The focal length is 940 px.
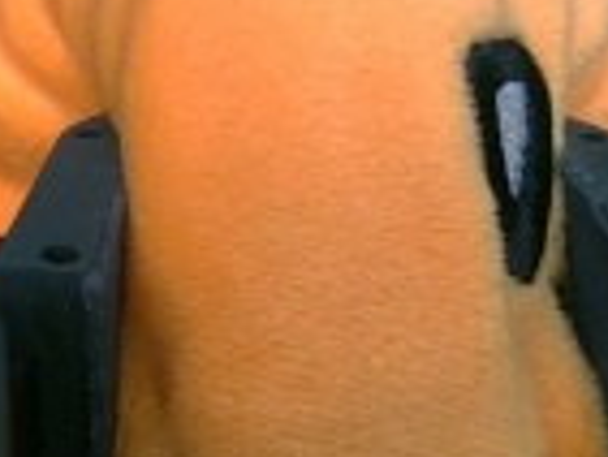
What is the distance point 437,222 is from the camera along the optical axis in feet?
0.262

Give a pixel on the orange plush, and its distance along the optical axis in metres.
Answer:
(308, 118), 0.081 metres

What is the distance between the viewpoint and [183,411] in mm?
77

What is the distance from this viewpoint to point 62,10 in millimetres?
106

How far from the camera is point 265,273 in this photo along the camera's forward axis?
0.078 m

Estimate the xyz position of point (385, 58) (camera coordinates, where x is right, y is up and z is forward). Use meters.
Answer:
(0.007, 0.015, 0.084)

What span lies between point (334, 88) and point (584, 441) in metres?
0.037

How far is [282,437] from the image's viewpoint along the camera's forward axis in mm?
75

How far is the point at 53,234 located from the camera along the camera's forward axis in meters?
0.075

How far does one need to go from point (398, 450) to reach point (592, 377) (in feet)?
0.066

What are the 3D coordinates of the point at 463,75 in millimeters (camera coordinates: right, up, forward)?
(14, 14, 86)

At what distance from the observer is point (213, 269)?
7.9 centimetres

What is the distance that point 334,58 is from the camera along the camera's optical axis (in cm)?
8.3

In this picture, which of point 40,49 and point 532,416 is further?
point 40,49
